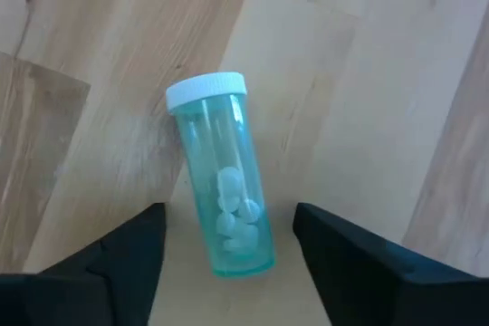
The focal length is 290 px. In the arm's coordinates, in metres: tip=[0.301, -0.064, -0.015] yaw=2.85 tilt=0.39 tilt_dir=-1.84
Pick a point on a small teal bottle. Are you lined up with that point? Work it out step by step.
Small teal bottle: pixel (206, 98)
Spot straight below the gripper: (232, 216)
Gap right in the picture ≈ -0.009 m
Gap up in the picture ≈ 0.039 m
Picture right, in the arm's axes = (cos(yaw), sin(yaw)) = (cos(2.85), sin(2.85)) = (-0.958, 0.287)
Picture up, in the arm's axes = (-sin(yaw), cos(yaw)) = (-0.287, -0.958)
Move = gap right * picture right + gap up * picture up = -0.009 * (-0.958, 0.287) + 0.039 * (-0.287, -0.958) = (-0.003, -0.040) m
New position = tip + move = (0.301, -0.064) + (-0.003, -0.040) = (0.298, -0.104) m
Length of the move = sqrt((-0.003)^2 + (-0.040)^2) = 0.040 m
Lined up (within 0.02 m)? 0.040 >= 0.02, so no
